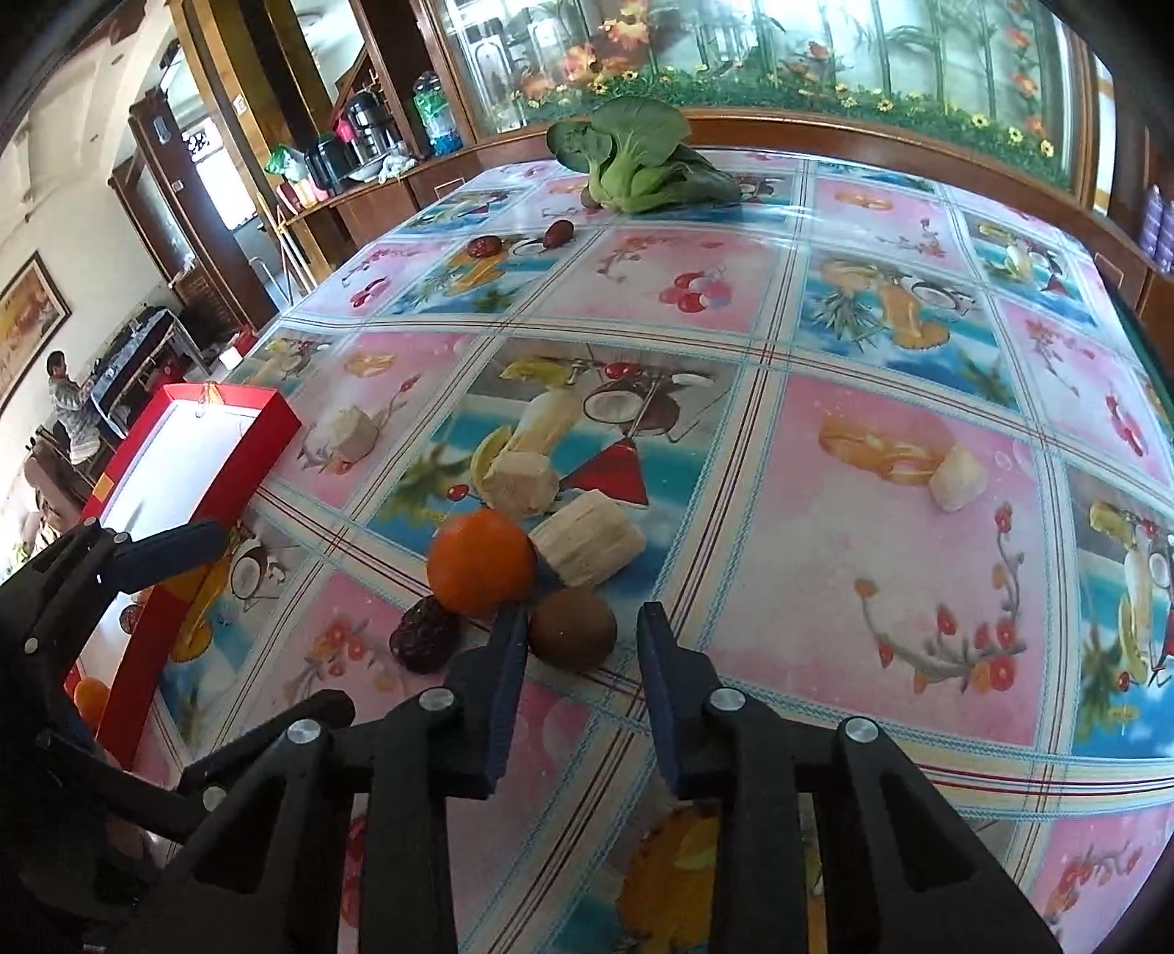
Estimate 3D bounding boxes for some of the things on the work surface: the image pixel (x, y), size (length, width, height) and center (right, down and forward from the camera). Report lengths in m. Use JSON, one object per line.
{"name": "beige root chunk", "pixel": [591, 539], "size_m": [0.026, 0.021, 0.024], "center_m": [0.002, 0.023, 0.134]}

